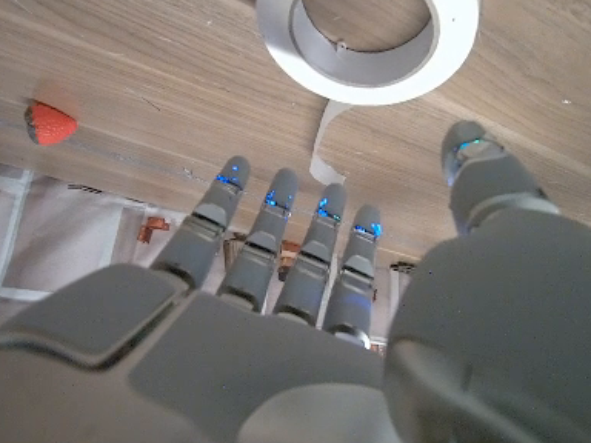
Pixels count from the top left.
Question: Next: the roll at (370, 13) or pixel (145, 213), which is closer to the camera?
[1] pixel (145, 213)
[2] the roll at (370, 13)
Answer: 2

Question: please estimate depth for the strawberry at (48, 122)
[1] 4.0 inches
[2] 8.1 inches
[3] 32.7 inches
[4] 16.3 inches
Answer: 4

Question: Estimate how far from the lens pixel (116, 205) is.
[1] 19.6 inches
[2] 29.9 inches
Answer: 2

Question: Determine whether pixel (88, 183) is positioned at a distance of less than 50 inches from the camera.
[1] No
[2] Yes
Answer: 2

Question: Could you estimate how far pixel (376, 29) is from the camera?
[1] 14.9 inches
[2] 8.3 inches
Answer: 2

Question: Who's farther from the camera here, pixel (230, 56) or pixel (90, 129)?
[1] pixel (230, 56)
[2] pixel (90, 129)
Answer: 2

